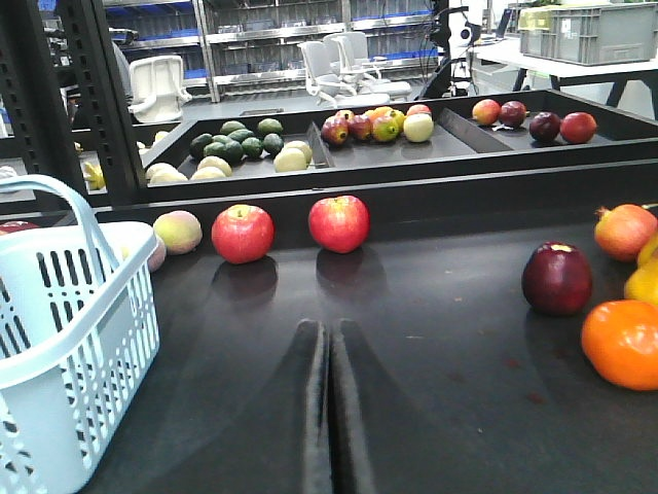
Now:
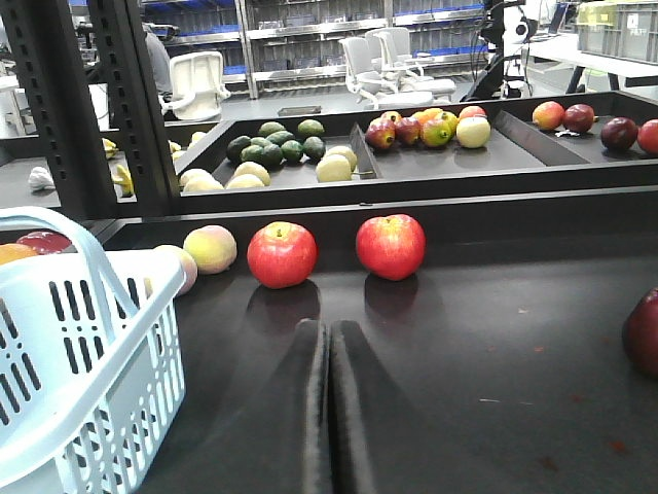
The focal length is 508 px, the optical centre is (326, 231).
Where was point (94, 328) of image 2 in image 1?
[77, 293]
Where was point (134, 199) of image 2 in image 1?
[104, 190]
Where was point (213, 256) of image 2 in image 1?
[180, 238]
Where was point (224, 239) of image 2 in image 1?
[190, 222]
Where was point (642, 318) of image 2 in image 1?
[534, 267]
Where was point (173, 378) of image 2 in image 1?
[149, 329]
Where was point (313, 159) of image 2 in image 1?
[272, 154]
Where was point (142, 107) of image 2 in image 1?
[110, 104]
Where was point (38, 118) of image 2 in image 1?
[13, 116]
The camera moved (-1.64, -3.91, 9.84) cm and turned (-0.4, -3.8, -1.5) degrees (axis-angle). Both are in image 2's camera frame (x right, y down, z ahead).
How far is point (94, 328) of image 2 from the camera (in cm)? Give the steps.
Match in image 1: (77, 293)
Lens distortion: small
Corrected for the turn = (77, 293) rotated by (0.4, 3.8, 1.5) degrees = (116, 282)
Shift in y = 282 - 328 = -46 px
Pixels from centre = 282 - 231 = 51 px
Depth = (focal length · move down - pixels from centre · move ahead) / shift = (508 · (-3.91) - 51 · 9.84) / (-46) = (-1986.28 - 501.84) / (-46) = -2488.12 / (-46) = 54.1 cm
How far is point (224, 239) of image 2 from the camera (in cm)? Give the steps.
Match in image 1: (190, 222)
Lens distortion: small
Corrected for the turn = (190, 222) rotated by (0.4, 3.8, 1.5) degrees = (226, 216)
Shift in y = 216 - 239 = -23 px
Pixels from centre = 216 - 231 = -15 px
Depth = (focal length · move down - pixels from centre · move ahead) / shift = (508 · (-3.91) - (-15) · 9.84) / (-23) = (-1986.28 - (-147.6)) / (-23) = -1838.68 / (-23) = 79.9 cm
